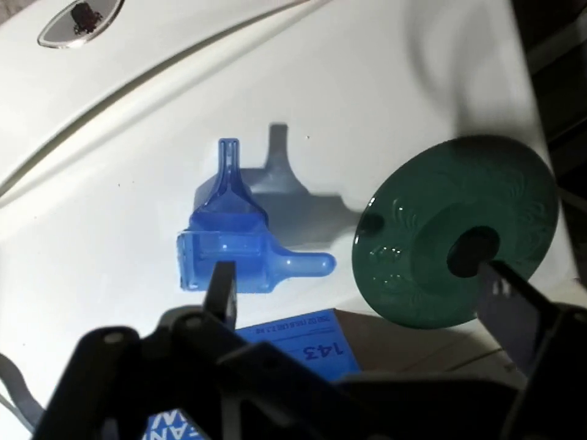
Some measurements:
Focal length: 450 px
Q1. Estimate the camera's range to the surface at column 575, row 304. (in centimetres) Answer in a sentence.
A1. It's 59.3 centimetres away.

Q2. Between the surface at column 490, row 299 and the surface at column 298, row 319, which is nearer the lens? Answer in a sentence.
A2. I'd say the surface at column 490, row 299.

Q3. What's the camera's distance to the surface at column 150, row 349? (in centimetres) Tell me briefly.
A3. Depth: 11.0 centimetres.

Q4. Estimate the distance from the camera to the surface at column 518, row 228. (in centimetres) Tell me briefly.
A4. Around 52.3 centimetres.

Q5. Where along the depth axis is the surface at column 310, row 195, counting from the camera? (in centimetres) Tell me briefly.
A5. Somewhere near 46.0 centimetres.

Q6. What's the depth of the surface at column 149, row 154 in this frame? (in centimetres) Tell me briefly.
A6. Roughly 40.5 centimetres.

